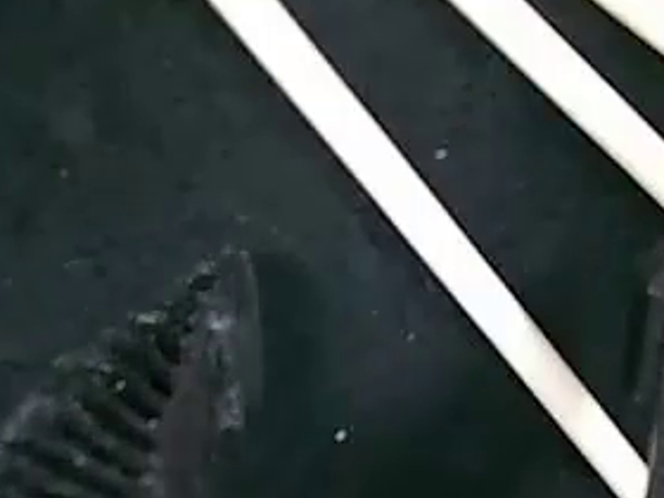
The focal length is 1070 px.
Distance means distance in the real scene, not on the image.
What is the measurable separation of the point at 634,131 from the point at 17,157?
74 millimetres

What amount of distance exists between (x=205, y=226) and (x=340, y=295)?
0.77 inches

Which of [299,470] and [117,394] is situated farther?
[299,470]

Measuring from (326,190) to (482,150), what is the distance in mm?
20

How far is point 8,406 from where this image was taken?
0.438 feet

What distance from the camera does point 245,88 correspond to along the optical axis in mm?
123

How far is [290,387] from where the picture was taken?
140mm

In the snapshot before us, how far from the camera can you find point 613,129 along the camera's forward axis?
0.13 metres

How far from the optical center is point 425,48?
0.12 meters

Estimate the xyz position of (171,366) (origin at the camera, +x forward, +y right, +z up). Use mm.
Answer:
(111, -16, -12)

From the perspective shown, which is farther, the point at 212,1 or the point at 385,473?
the point at 385,473

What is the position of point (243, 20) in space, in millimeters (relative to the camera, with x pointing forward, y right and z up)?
(120, -10, 26)

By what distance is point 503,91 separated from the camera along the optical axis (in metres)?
0.13

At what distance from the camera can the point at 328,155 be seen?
0.13 meters

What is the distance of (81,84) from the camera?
0.394ft

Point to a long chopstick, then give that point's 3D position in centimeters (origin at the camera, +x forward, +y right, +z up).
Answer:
[304, 98], at (12.4, -0.3, 1.8)

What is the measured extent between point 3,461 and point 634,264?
83 millimetres
